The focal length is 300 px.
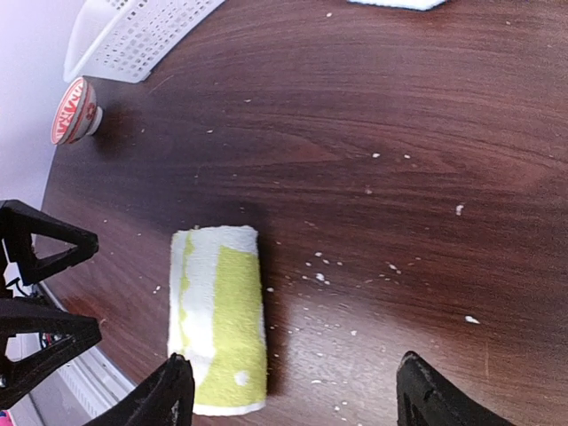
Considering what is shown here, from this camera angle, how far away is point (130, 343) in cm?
28.3

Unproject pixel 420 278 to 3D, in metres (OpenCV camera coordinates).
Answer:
(0.081, 0.041, 0.171)

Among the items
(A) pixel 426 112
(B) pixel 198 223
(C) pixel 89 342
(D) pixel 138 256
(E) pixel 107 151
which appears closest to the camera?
(C) pixel 89 342

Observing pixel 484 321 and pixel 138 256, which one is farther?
pixel 138 256

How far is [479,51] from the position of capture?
17.1 cm

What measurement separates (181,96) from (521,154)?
327 mm

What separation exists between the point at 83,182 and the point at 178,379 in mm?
436

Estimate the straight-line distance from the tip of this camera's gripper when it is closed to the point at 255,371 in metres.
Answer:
0.11

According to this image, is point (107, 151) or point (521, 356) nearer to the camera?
point (521, 356)

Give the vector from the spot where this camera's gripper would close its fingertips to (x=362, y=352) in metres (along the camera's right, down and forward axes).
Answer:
(0.047, 0.038, 0.085)

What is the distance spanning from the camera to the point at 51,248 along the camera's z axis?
1.418ft

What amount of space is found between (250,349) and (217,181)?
0.471 ft

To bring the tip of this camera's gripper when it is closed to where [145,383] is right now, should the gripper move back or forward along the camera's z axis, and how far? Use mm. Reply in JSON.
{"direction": "back", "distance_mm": 22}

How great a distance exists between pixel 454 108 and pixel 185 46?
32.2 cm

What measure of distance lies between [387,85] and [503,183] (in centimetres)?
10.8

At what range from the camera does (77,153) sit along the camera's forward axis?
432mm

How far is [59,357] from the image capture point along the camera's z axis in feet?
0.35

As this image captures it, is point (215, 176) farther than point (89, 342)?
Yes

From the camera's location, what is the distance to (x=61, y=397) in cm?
35.3

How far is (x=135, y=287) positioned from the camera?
0.29 meters

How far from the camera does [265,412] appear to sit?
0.651 feet

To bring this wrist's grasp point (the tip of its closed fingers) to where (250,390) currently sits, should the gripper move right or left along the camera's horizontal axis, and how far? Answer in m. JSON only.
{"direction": "left", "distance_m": 0.027}

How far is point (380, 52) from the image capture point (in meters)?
0.21

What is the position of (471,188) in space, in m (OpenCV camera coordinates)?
(0.115, -0.014, 0.165)

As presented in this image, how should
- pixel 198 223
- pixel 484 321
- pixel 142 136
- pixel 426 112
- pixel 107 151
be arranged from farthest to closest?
pixel 107 151 → pixel 142 136 → pixel 198 223 → pixel 426 112 → pixel 484 321

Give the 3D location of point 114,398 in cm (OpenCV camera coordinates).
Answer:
(-21.9, 23.5, 28.4)

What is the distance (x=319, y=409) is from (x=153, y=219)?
0.775 ft
